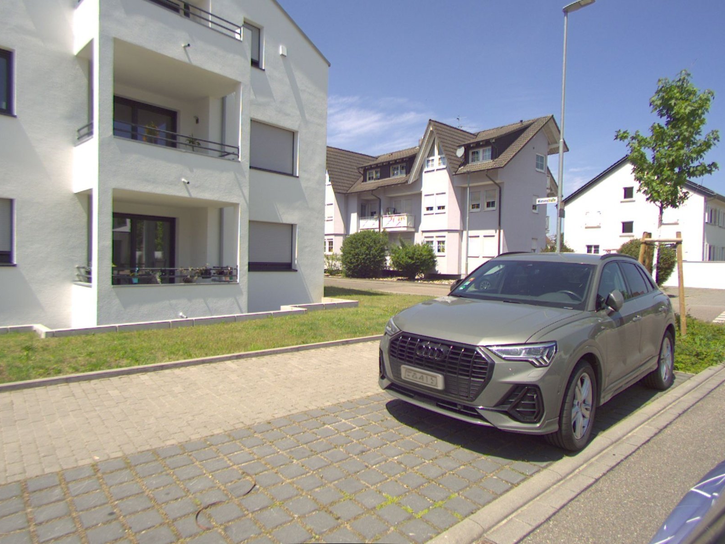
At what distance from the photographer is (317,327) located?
863 cm

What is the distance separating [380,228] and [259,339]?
27.9 metres

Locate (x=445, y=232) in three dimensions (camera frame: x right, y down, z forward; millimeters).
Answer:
(5559, -2580, 30542)

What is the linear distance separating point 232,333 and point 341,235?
29.7 meters

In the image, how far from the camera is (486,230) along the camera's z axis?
29.3m

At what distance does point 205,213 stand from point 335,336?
20.4ft

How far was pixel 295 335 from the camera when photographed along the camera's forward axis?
7.81 m

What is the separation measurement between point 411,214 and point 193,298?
2554 centimetres

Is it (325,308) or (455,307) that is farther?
(325,308)

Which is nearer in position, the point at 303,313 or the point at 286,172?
the point at 303,313

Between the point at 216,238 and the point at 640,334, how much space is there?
33.3ft

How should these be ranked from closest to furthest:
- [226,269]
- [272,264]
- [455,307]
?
[455,307], [226,269], [272,264]

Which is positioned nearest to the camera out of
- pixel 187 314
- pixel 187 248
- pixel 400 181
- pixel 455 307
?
pixel 455 307

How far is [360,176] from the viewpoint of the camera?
127 feet

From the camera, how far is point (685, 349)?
7.08 metres

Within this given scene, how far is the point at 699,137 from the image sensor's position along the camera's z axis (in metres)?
7.58

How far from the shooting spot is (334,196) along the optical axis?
37348mm

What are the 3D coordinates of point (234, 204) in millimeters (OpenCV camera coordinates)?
(-3158, -1601, 11002)

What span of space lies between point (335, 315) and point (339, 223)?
2729 centimetres

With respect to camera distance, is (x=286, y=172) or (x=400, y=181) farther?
(x=400, y=181)

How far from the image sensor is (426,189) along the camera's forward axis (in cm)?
3164

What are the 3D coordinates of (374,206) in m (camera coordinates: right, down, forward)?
(0.98, -5.14, 37.04)

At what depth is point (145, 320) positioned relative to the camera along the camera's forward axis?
30.4 feet
